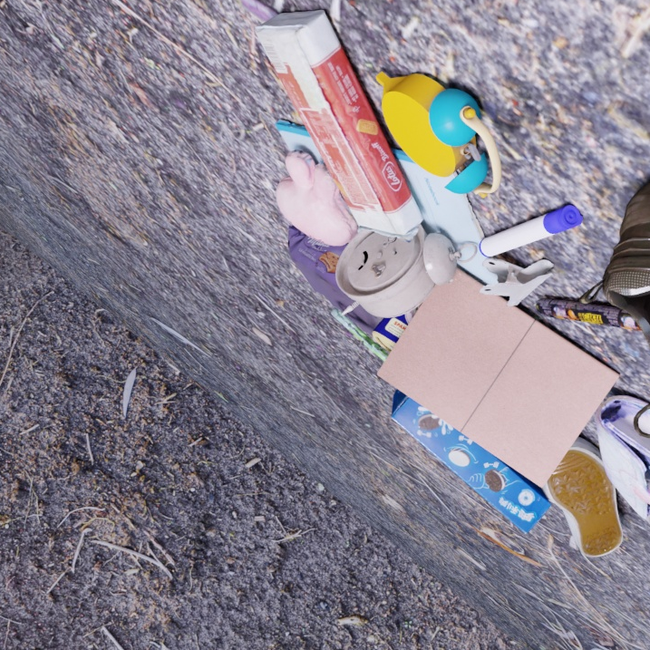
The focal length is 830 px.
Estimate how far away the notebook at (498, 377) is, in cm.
86.2
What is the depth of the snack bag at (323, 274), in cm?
103.6
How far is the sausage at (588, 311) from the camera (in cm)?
76.6
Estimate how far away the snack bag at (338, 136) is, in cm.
76.5
